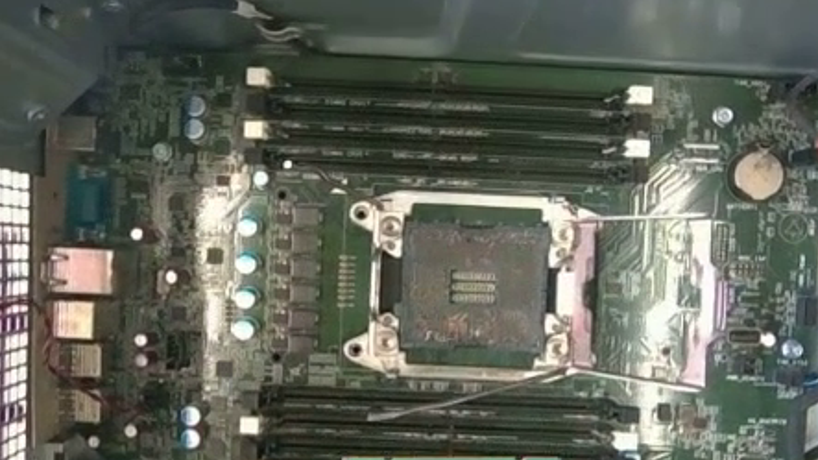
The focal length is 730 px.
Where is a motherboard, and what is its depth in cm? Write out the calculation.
Pixel: (346, 255)
Edge pixels: (61, 346), (810, 348)
Span in pixels = √((810 - 61)² + (348 - 346)²) = 749 px
True span ≈ 30.6 cm
Depth = focal length × true span / span in pixels = 730 × 30.6 / 749 = 29.8 cm
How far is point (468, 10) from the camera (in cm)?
24.3
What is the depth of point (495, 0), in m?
0.23
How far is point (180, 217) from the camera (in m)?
0.30
